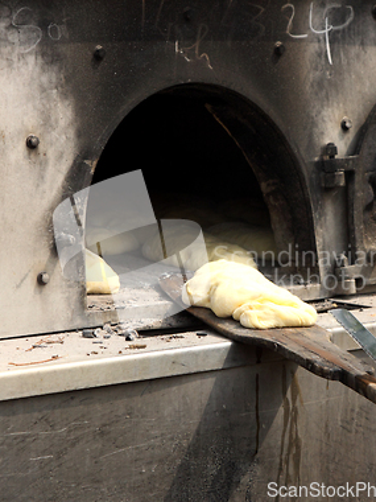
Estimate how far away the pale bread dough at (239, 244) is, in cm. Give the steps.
Edge pixels: (205, 240), (275, 243)
Actual size ≈ 33.6 cm
Size in the image = √((275 - 205)² + (243 - 240)²) = 70 px
Focal length ≈ 600 px
Distance = focal length · actual size / size in the image = 600 · 33.6 / 70 = 288.0 cm
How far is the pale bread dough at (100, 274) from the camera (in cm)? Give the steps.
Edge pixels: (88, 249), (88, 294)
Actual size ≈ 17.1 cm
Size in the image = 294 - 249 = 45 px
Distance = focal length · actual size / size in the image = 600 · 17.1 / 45 = 228.0 cm
